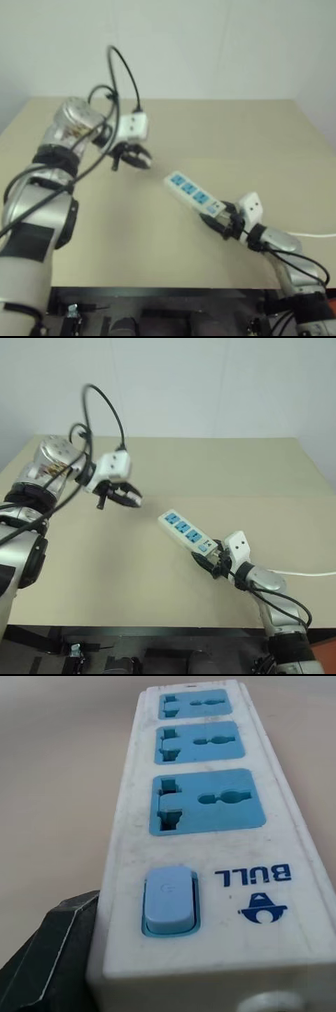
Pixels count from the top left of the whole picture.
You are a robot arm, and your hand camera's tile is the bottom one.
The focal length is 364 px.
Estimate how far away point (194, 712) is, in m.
0.154
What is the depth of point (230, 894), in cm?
8.0
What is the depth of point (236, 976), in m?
0.070
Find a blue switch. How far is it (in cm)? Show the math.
Pixel: (170, 900)
Edges: (143, 901), (196, 901)
Span in the image = 196 - 143 = 53 px
Actual span ≈ 1.1 cm
Distance = focal length × actual span / span in the image = 364 × 1.1 / 53 = 7.6 cm
